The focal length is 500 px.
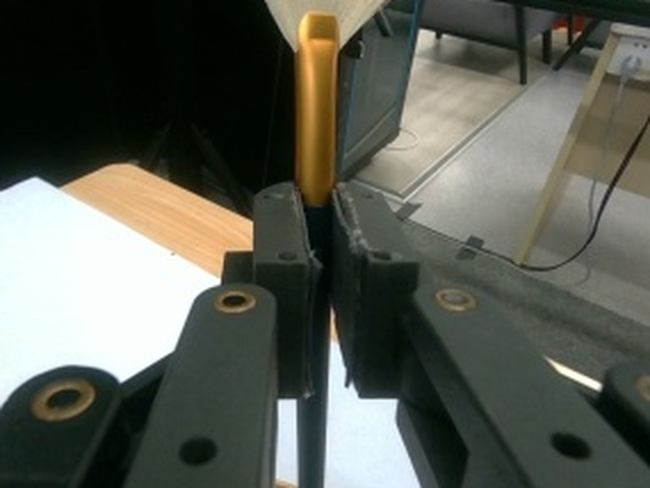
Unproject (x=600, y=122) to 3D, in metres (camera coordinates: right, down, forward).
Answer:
(0.695, -0.310, 1.317)

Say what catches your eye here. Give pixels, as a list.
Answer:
- gold ferrule (318,106)

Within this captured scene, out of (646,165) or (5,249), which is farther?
(646,165)

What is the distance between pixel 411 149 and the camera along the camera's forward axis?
2260mm

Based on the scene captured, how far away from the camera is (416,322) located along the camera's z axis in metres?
0.077

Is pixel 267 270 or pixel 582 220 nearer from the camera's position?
pixel 267 270

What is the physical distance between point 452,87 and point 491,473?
3118 mm

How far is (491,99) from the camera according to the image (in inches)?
112.51

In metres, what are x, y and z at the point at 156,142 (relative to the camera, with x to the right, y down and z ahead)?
(-0.480, -0.289, 1.368)

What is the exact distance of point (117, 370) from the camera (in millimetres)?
313

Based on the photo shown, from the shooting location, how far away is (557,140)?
8.103 ft

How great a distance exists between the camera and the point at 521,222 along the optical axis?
73.27 inches

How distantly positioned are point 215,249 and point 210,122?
1129mm

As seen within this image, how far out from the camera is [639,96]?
1.239 m

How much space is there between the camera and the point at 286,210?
9.9 cm

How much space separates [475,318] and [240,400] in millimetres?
37

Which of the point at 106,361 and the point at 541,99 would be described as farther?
the point at 541,99

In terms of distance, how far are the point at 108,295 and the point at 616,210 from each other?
6.799 ft
